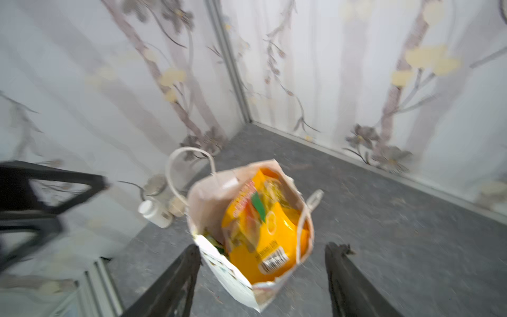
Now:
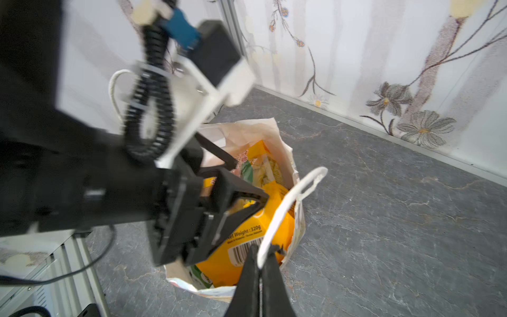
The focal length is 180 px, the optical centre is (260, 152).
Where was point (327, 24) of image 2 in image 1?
[310, 82]
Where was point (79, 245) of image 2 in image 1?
[102, 271]
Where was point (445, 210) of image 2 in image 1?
[411, 226]
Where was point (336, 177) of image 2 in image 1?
[324, 201]
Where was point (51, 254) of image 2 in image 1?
[76, 281]
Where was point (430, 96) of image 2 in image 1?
[391, 135]
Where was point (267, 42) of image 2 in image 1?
[263, 90]
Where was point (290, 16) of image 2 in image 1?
[281, 75]
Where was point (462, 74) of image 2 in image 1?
[409, 121]
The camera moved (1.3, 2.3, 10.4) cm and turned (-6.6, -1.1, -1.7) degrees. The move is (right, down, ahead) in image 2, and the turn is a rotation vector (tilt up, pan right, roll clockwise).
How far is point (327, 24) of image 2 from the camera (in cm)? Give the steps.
In image 1: (310, 82)
Lens distortion: small, but non-square pixels can throw off triangulation
Depth by eye ≈ 43.1 cm
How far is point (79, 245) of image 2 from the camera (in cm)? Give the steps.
In image 1: (102, 271)
Lens distortion: small, but non-square pixels can throw off triangulation
Depth by eye ≈ 49.1 cm
